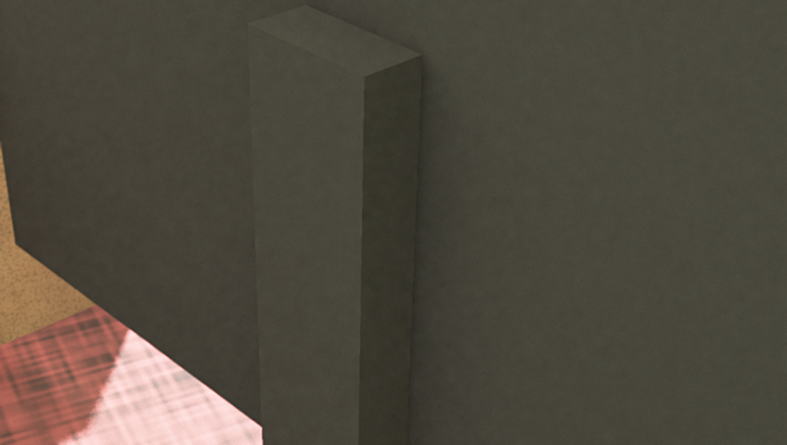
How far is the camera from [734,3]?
0.318 m

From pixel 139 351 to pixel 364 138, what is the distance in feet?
1.218

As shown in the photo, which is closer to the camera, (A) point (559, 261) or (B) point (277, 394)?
(A) point (559, 261)

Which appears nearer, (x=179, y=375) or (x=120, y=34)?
(x=120, y=34)

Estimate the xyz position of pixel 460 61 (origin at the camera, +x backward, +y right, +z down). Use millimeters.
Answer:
(-394, 20, -49)

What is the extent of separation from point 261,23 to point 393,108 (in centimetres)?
5.5

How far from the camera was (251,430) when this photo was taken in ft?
2.215

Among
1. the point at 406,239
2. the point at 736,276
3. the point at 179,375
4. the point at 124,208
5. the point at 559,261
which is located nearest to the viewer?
the point at 736,276

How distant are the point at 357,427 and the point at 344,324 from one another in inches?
1.65

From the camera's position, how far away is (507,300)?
1.370 ft

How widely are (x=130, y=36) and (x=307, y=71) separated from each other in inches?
5.81

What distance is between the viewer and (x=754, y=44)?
318 mm

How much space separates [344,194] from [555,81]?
83 mm

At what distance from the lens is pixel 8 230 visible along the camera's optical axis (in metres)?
0.705

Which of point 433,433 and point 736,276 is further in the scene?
point 433,433

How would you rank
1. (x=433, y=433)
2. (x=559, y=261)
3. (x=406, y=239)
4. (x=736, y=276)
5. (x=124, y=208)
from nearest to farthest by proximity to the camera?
(x=736, y=276) → (x=559, y=261) → (x=406, y=239) → (x=433, y=433) → (x=124, y=208)

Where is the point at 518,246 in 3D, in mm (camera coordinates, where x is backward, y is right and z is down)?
(-405, 39, 7)

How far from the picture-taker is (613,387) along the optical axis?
396mm

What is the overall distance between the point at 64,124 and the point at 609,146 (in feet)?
1.038

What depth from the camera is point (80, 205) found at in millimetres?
614

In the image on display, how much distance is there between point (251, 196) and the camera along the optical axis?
0.504 m

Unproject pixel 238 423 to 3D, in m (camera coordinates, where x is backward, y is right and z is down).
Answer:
(-0.680, -0.082, 0.106)

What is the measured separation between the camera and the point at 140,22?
51.8 centimetres
